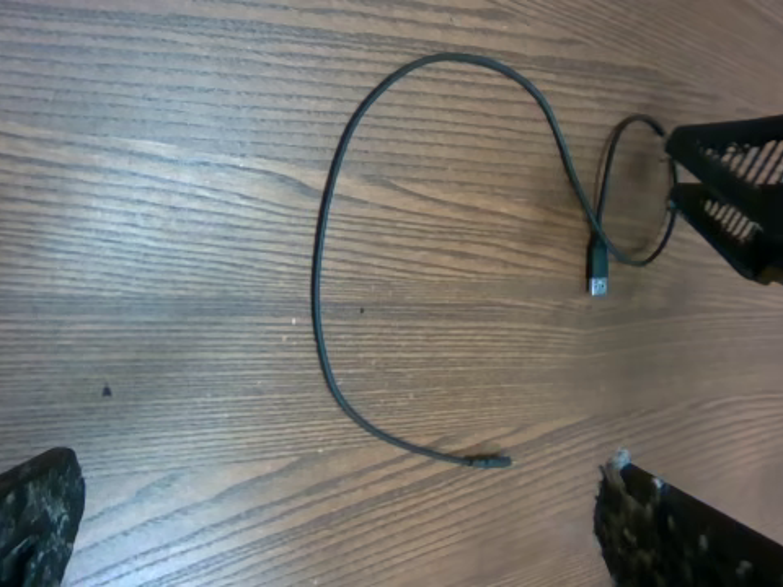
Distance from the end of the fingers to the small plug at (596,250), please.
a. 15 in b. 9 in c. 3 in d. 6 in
a. 15 in
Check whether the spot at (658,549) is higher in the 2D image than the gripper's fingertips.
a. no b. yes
a. no
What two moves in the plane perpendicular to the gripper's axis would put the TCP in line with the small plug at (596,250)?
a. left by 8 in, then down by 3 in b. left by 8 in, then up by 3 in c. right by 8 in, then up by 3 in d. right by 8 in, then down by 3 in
d. right by 8 in, then down by 3 in
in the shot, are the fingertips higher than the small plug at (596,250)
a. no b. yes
a. no
